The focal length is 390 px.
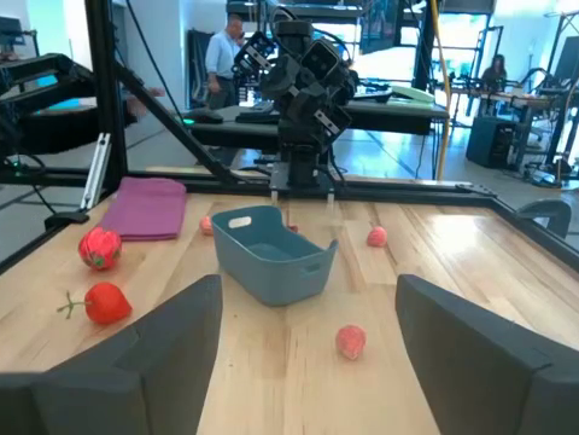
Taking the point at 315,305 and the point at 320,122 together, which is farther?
the point at 320,122

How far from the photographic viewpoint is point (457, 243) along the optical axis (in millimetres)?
597

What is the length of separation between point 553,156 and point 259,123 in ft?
13.800

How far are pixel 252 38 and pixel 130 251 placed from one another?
342mm

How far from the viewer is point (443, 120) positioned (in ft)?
3.534

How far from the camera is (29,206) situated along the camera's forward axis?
72.4 centimetres

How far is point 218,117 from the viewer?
123.5 centimetres

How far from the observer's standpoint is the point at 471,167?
481.9 centimetres

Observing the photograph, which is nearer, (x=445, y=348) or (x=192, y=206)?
(x=445, y=348)

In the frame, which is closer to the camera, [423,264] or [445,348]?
[445,348]

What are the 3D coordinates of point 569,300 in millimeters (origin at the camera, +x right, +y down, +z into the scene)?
(330, 97, 464)

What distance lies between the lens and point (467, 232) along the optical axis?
2.102 feet

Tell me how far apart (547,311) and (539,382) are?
0.464 meters

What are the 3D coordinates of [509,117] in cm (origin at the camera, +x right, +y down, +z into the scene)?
(258.2, -116.8, 464.0)

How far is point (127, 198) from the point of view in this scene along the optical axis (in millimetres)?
663

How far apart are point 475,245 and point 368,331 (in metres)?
0.300

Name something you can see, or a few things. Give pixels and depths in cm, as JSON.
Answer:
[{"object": "flat purple mat", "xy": [146, 208], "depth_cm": 64.2}]

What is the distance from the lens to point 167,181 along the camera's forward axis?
0.742 metres
